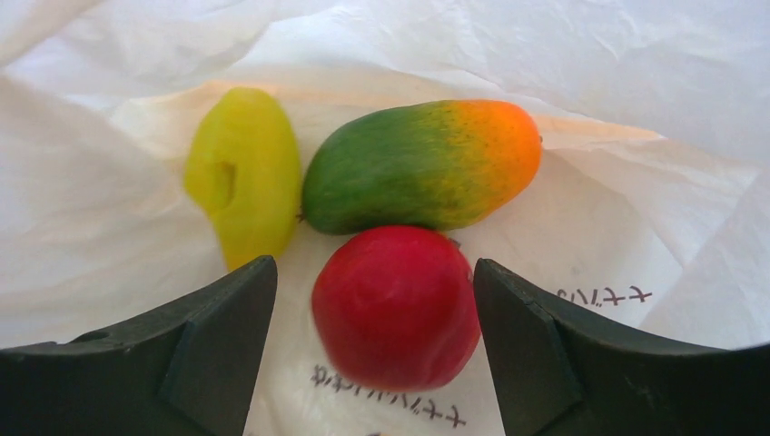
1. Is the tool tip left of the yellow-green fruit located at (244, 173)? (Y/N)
N
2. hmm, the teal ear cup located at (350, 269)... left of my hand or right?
Not in view
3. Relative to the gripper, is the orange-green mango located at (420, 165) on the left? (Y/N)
N
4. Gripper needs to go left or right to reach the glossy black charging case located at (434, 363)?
Can't see any glossy black charging case
